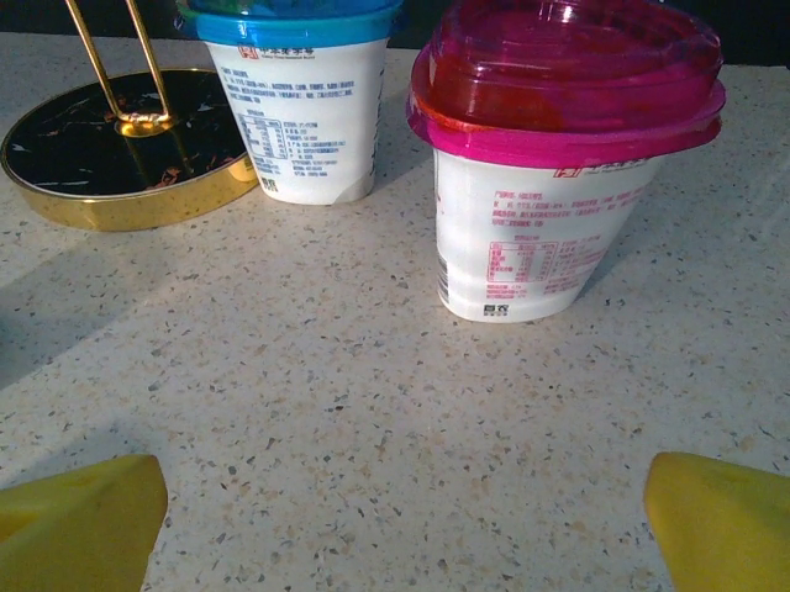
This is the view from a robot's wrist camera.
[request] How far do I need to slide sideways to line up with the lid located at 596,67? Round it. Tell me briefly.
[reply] It's 5 cm right.
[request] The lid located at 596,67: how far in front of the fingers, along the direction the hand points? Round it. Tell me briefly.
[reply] The lid located at 596,67 is 8 cm ahead.
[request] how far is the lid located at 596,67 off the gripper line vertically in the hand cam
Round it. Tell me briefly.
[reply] 7 cm up.
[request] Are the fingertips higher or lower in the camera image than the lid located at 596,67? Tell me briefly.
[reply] The fingertips are lower in the camera image.
